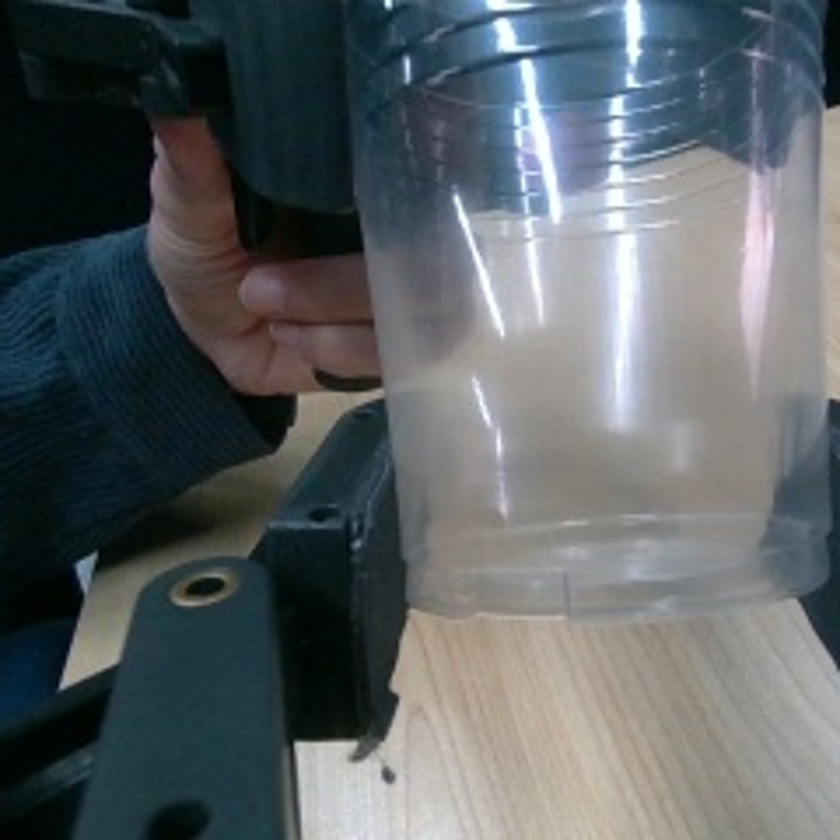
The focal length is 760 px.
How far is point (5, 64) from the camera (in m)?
0.972
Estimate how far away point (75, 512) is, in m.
0.268
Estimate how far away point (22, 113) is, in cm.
100.3
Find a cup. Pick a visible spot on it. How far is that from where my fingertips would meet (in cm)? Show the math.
Where the fingertips would meet: pixel (587, 477), depth ≈ 11.2 cm
Cup: pixel (586, 134), depth ≈ 7.3 cm
Ahead = object depth - fingertip depth = 7.3 - 11.2 = -3.9 cm
Right of the fingertips ≈ -0.3 cm
Down from the fingertips ≈ -3.6 cm
Straight-line distance = sqrt(ahead^2 + right^2 + down^2) = sqrt((-3.9)^2 + (-0.3)^2 + (-3.6)^2) = 5.3 cm
